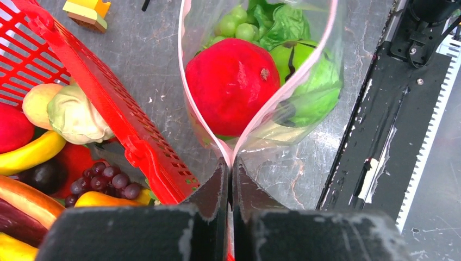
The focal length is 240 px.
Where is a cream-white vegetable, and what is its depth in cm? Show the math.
Position in the image: (77, 122)
Endpoints: (56, 94), (91, 141)
Size in pixels = √((91 − 56)² + (141 − 94)²) = 59 px
Actual size ≈ 7.5 cm
Depth = focal length × actual size ÷ size in pixels = 240 × 7.5 ÷ 59 = 30.5 cm
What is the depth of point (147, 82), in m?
0.453
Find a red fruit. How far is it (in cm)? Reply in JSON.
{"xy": [232, 78], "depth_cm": 16.0}
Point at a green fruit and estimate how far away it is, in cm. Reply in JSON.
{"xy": [293, 49], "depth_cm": 20.4}
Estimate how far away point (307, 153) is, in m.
0.405
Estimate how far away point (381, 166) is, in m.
0.387
